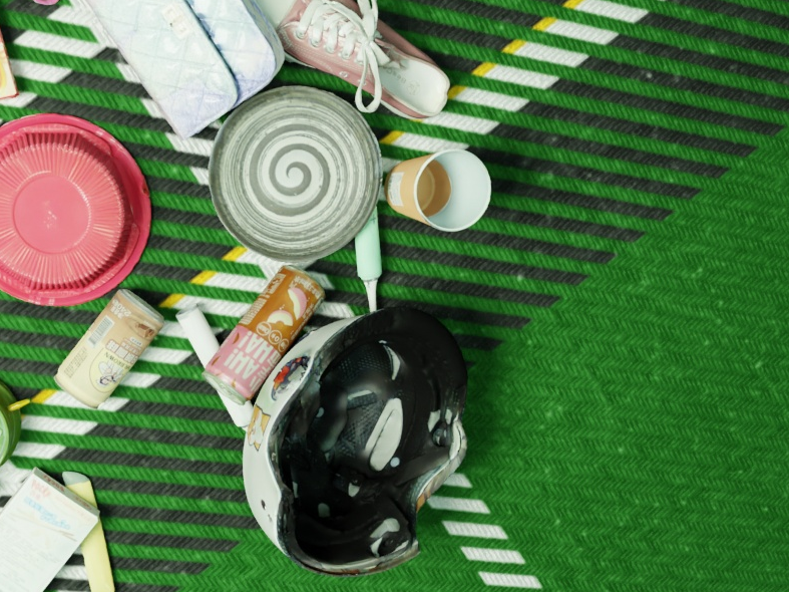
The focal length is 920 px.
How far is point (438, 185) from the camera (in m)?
0.897
